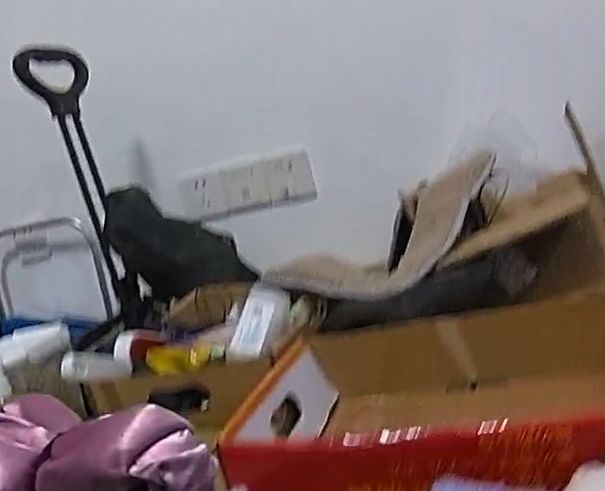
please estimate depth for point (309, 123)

That's 122.0 centimetres.

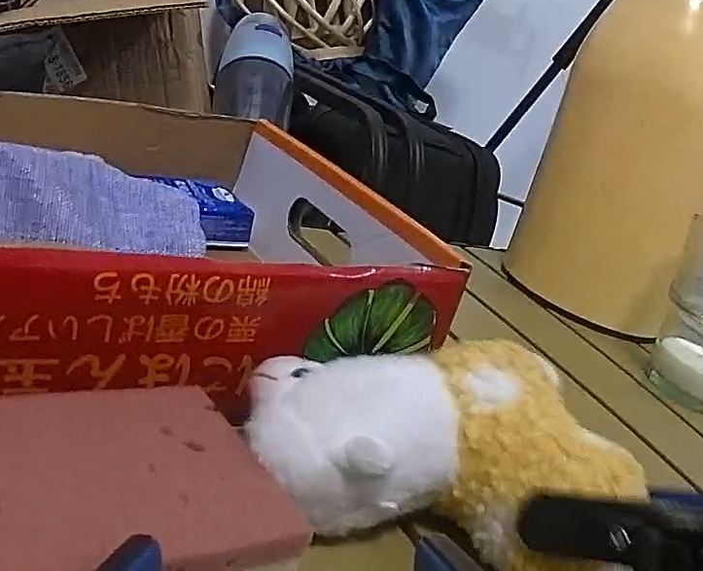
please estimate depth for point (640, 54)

That's 44.9 centimetres.

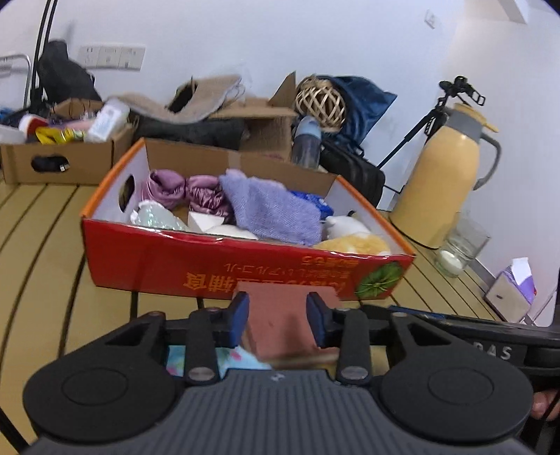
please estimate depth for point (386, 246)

That's 28.8 centimetres.

